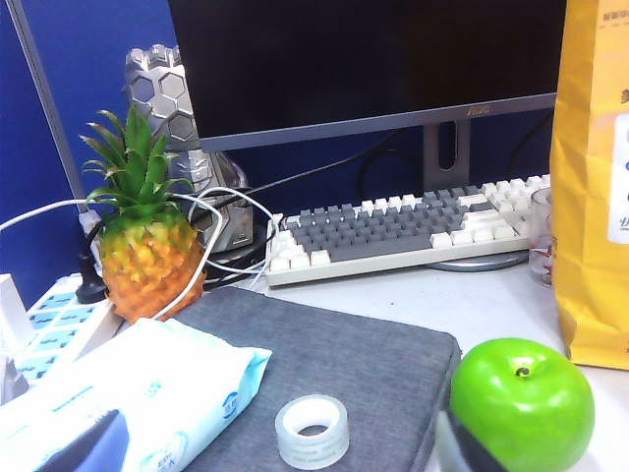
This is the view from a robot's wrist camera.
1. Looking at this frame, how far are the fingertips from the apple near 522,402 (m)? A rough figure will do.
Distance from the claw tips to the apple near 522,402 is estimated at 0.20 metres.
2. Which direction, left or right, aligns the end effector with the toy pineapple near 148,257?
In the photo, the toy pineapple near 148,257 is found to the left of the gripper.
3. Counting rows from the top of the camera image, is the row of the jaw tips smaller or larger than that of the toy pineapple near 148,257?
The row number is larger for the jaw tips.
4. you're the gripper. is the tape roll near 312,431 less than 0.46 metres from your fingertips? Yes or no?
Yes.
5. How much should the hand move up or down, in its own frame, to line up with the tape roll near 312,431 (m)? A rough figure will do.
The TCP, moving up or down in the gripper's own frame to center on the tape roll near 312,431, needs to go 0.17 metres down.
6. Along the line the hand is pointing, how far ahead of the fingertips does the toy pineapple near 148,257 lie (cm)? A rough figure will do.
The toy pineapple near 148,257 lies ahead of the gripper tips, along the gripper axis, by 30 centimetres.
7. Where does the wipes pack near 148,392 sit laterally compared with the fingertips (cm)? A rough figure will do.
Taken left-right from the claw, the wipes pack near 148,392 is located 11 centimetres to the left.
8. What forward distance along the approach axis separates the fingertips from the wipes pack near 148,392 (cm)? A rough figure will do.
Along the tool axis, the wipes pack near 148,392 sits beyond the tool tip by 14 centimetres.
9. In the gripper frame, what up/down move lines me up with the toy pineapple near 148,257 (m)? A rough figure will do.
For the arm to point straight at the toy pineapple near 148,257, its up/down shift in the gripper's frame is 0.15 metres down.
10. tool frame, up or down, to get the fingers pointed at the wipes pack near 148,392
To aim directly at the wipes pack near 148,392, the end effector must shift, in its own frame, down.
